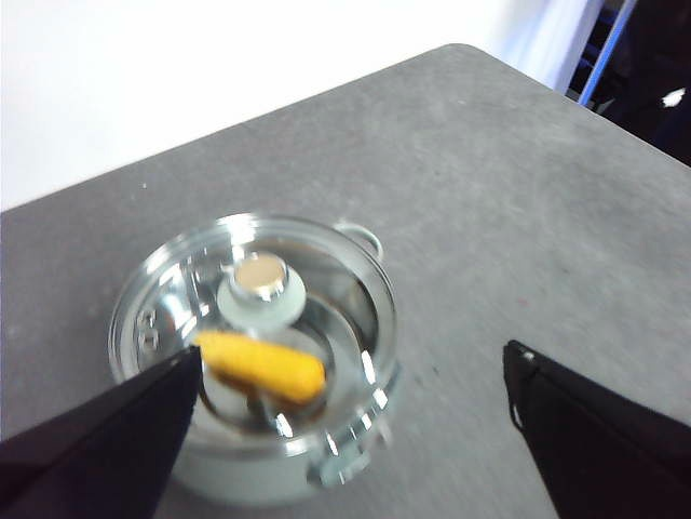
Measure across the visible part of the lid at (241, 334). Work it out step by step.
Physical size ~ 23.5 cm
Edges: (110, 334), (393, 334)
Size in pixels = 393 - 110 = 283 px
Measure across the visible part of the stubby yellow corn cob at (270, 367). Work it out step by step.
Physical size ~ 13.6 cm
Edges: (193, 340), (323, 386)
Size in pixels = sqrt((323 - 193)**2 + (386 - 340)**2) = 138 px
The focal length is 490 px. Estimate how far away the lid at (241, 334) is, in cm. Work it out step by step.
Depth = focal length * physical size / size in pixels = 490 * 23.5 / 283 = 40.7 cm
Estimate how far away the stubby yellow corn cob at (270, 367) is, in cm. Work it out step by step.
Depth = focal length * physical size / size in pixels = 490 * 13.6 / 138 = 48.3 cm
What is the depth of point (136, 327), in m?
0.423
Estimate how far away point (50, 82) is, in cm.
60.8
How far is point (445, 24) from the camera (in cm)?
102.2
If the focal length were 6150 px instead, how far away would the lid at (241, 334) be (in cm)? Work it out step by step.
Depth = focal length * physical size / size in pixels = 6150 * 23.5 / 283 = 510.7 cm
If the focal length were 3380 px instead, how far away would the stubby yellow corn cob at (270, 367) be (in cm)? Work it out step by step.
Depth = focal length * physical size / size in pixels = 3380 * 13.6 / 138 = 333.1 cm
